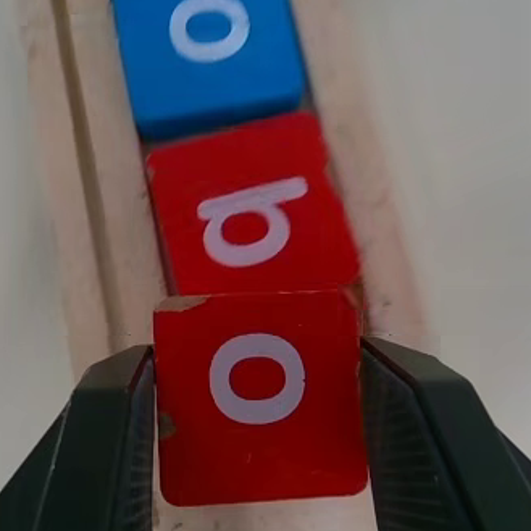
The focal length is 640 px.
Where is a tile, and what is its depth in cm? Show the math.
Position in the image: (204, 20)
Opposite edges: (123, 57), (293, 27)
Apparent size = √((293 − 123)² + (57 − 27)²) = 173 px
Real size ≈ 3.2 cm
Depth = focal length × real size / apparent size = 640 × 3.2 / 173 = 11.8 cm
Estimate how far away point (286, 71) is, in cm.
11.7
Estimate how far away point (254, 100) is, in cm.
11.6
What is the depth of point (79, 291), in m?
0.116
